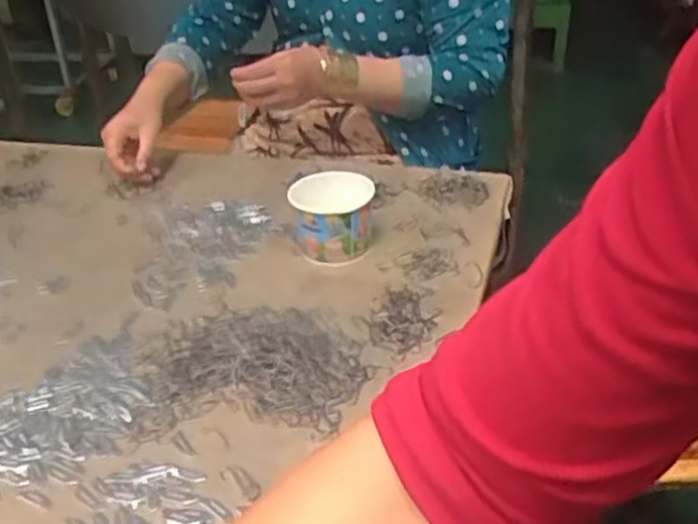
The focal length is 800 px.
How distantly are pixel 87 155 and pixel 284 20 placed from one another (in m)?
0.36

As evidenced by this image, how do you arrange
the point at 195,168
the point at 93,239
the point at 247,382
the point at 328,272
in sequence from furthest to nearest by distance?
the point at 195,168, the point at 93,239, the point at 328,272, the point at 247,382

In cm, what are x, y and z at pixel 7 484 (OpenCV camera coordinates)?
(-27.2, 17.7, 62.8)

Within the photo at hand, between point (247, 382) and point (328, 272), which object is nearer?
point (247, 382)

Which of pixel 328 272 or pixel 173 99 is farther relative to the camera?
pixel 173 99

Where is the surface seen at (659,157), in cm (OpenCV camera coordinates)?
(9.8, -3.3, 25.4)

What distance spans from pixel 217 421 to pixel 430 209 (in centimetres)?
41.6

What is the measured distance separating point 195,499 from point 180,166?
58.6cm

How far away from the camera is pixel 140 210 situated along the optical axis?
101.6 centimetres

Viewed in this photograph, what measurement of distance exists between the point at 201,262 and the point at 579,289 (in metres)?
0.67

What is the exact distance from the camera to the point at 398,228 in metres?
0.93

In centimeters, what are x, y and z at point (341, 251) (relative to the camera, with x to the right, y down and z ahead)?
(-0.8, -1.1, 85.4)

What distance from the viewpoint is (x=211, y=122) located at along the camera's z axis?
5.253 feet

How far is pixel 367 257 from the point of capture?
0.87 meters

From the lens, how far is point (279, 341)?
2.502 feet

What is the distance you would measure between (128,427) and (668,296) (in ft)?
1.74

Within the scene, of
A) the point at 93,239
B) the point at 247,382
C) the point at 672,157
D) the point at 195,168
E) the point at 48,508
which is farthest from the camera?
the point at 195,168

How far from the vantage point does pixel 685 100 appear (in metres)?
0.25

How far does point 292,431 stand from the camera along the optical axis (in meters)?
0.67

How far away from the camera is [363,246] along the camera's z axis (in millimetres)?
865

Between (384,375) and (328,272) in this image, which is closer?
(384,375)

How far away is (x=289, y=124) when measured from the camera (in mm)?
1188

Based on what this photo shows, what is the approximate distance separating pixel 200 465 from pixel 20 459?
15.3 cm
